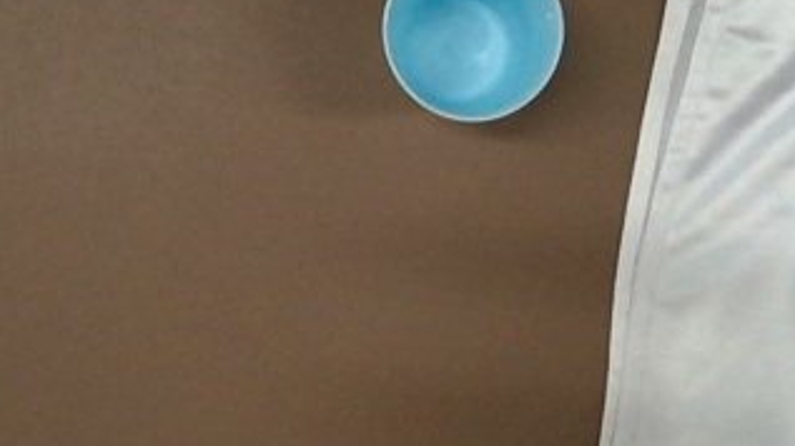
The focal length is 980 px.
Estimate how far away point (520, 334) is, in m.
0.51
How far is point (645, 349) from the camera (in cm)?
51.0
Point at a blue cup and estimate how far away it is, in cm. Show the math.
Location: (475, 26)
Opposite edges: (386, 45), (564, 15)
Span in the image = √((564 - 386)² + (45 - 15)²) = 181 px
Actual span ≈ 8.4 cm
Distance = focal length · actual span / span in the image = 980 · 8.4 / 181 = 45.5 cm
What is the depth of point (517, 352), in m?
0.51
